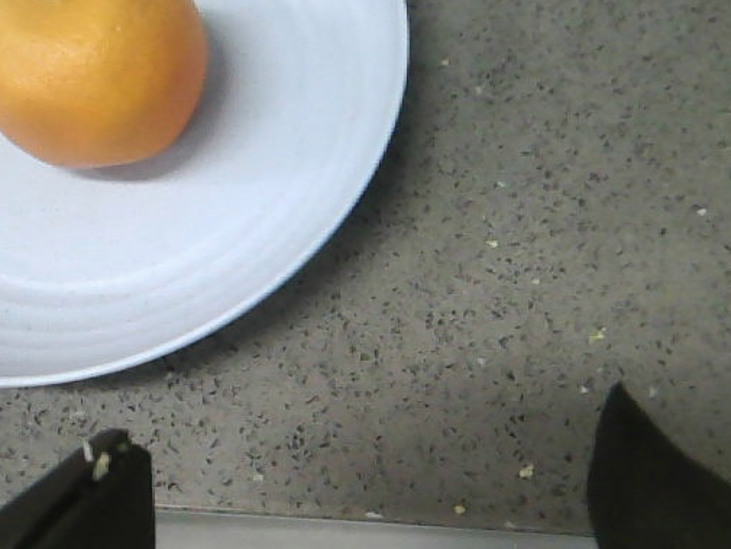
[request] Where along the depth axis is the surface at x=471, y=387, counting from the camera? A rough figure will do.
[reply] 22 centimetres
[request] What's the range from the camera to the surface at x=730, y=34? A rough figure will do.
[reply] 26 centimetres
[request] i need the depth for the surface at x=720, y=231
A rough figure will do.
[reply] 23 centimetres
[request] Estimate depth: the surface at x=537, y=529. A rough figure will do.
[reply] 20 centimetres
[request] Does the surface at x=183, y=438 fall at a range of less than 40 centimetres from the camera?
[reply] yes
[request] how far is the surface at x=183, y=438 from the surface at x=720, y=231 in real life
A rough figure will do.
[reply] 18 centimetres
